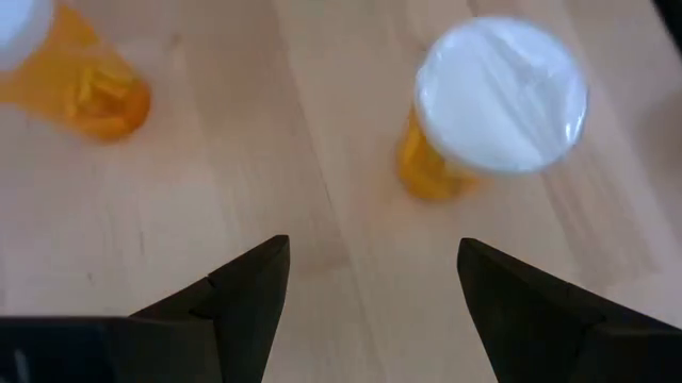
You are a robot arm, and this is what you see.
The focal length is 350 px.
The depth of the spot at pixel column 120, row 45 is 6.5 in.
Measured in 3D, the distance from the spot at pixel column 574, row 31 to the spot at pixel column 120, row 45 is 8.9 in.
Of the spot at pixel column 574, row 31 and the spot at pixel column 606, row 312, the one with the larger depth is the spot at pixel column 574, row 31.
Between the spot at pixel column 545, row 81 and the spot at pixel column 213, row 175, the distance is 5.1 in.
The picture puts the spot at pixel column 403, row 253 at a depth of 5.9 in.
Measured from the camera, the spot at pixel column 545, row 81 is 3.6 in away.
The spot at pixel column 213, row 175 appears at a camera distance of 6.1 in.
